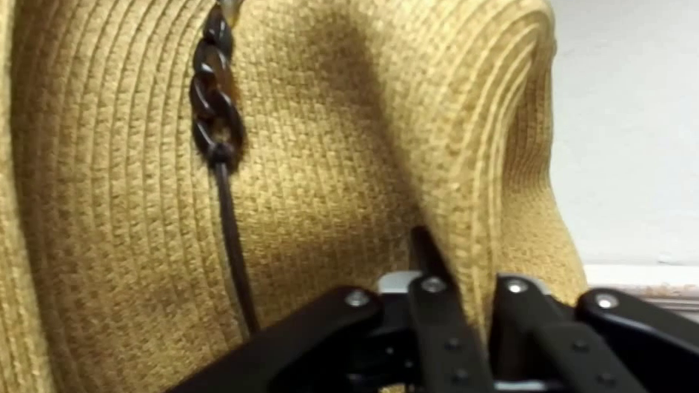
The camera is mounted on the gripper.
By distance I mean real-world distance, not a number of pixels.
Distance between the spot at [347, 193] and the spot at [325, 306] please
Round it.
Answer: Straight-line distance, the spot at [347, 193] to the spot at [325, 306]: 5 cm.
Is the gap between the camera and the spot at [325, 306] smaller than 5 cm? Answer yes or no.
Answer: no
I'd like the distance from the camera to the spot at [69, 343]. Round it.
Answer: The spot at [69, 343] appears at a camera distance of 14 cm.
